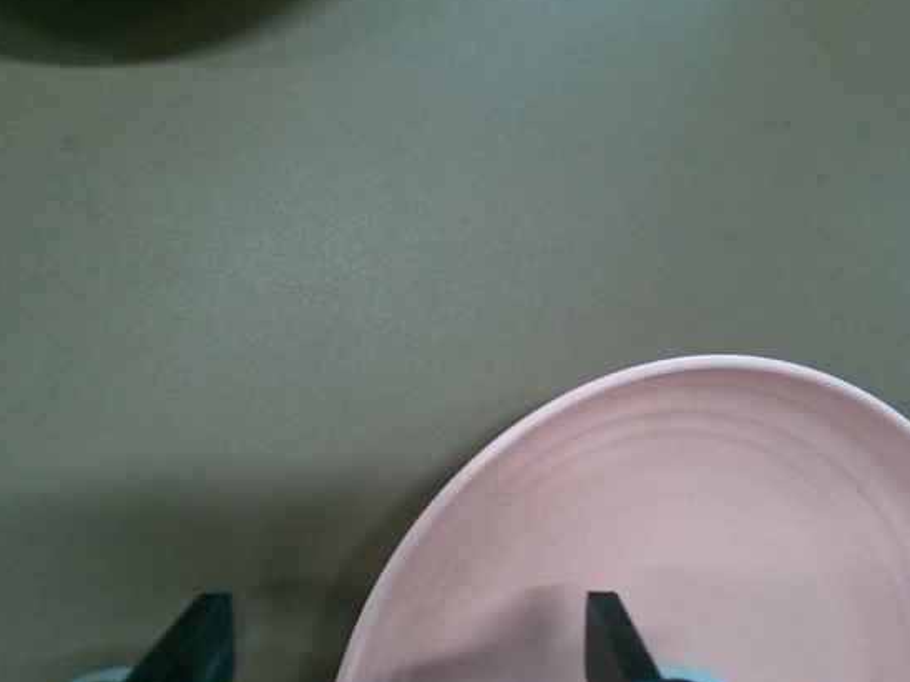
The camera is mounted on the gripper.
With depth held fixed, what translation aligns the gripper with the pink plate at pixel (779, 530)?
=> right: 10.4 cm; up: 1.4 cm
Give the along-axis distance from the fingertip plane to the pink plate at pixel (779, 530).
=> approx. 1.9 cm
